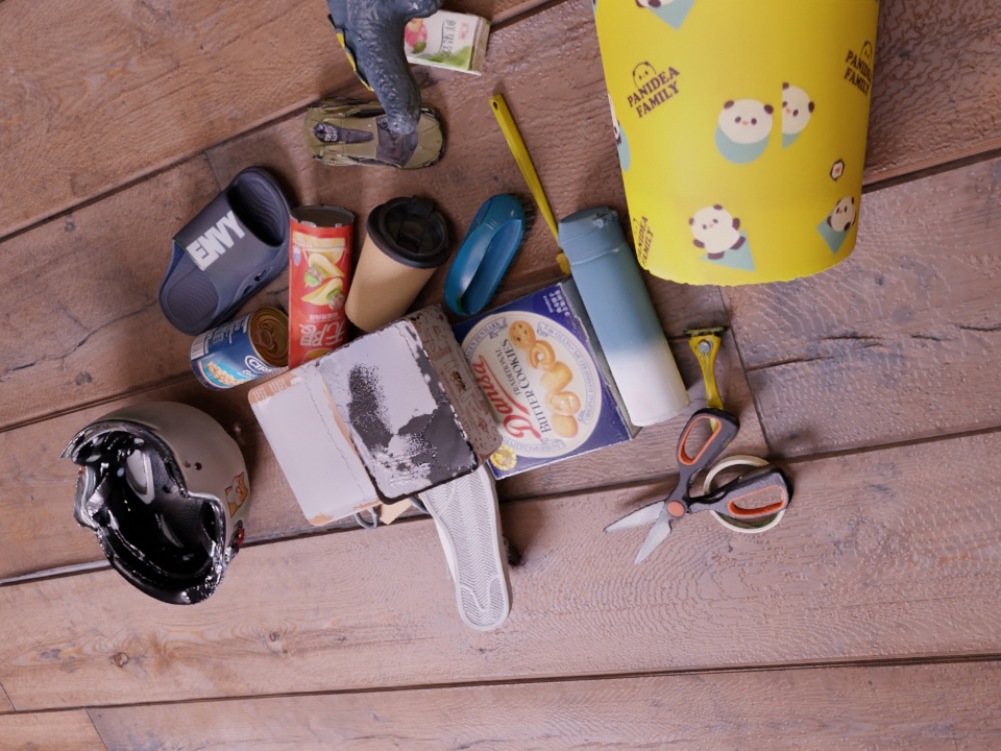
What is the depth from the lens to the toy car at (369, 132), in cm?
99.0
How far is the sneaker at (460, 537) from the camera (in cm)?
111.0
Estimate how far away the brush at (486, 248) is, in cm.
97.6
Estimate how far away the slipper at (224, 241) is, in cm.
111.0
